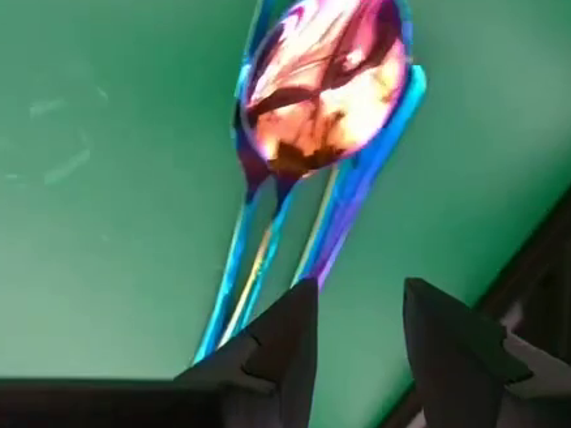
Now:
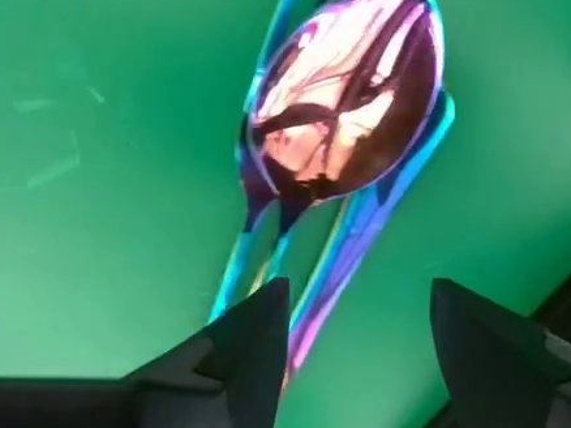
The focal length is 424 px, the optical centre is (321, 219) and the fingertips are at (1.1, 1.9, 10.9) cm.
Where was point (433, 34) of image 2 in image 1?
[401, 18]
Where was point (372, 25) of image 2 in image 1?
[344, 14]
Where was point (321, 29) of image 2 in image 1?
[303, 20]
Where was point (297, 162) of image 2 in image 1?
[288, 138]
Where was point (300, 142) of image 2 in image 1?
[289, 120]
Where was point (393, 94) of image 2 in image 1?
[367, 72]
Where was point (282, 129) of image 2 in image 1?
[272, 110]
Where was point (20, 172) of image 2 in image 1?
[36, 170]
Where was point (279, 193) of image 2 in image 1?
[274, 168]
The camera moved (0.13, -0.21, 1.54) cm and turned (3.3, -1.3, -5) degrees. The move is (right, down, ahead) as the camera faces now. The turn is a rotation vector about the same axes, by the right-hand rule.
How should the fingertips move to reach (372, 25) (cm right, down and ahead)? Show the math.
In image 1: (344, 14)
Lens distortion: small
Corrected for the turn = (344, 14) rotated by (-3.3, 1.3, 5) degrees = (369, 46)
Parallax in y = 46 − 25 = 21 px
Pixels from centre = 46 − 219 = -173 px
Depth = (focal length × move down − pixels from centre × move ahead) ÷ parallax = (424 × (-0.21) − (-173) × 1.54) ÷ 21 = (-89.04 − (-266.42)) ÷ 21 = 177.38 ÷ 21 = 8.4 cm
Right of the camera = (x − centre x) × depth ÷ focal length = (372 − 321) × 8.4 ÷ 424 = 1.0 cm
Down from the camera = (y − centre y) × depth ÷ focal length = (25 − 219) × 8.4 ÷ 424 = -3.8 cm
Offset = (right, down, depth) − fingertips = (1.0, -3.8, 8.4) − (1.1, 1.9, 10.9) = (-0.1, -5.7, -2.5) cm
Between the fingers? no
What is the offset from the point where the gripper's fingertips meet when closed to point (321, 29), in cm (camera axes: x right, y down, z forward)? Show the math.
In image 1: (303, 20)
Lens distortion: small
Corrected for the turn = (303, 20) rotated by (-3.3, 1.3, 5) degrees = (329, 49)
Parallax in y = 49 − 29 = 20 px
Pixels from centre = 49 − 219 = -170 px
Depth = (focal length × move down − pixels from centre × move ahead) ÷ parallax = (424 × (-0.21) − (-170) × 1.54) ÷ 20 = (-89.04 − (-261.8)) ÷ 20 = 172.76 ÷ 20 = 8.6 cm
Right of the camera = (x − centre x) × depth ÷ focal length = (321 − 321) × 8.6 ÷ 424 = 0.0 cm
Down from the camera = (y − centre y) × depth ÷ focal length = (29 − 219) × 8.6 ÷ 424 = -3.9 cm
Offset = (right, down, depth) − fingertips = (0.0, -3.9, 8.6) − (1.1, 1.9, 10.9) = (-1.1, -5.8, -2.3) cm
Between the fingers? no
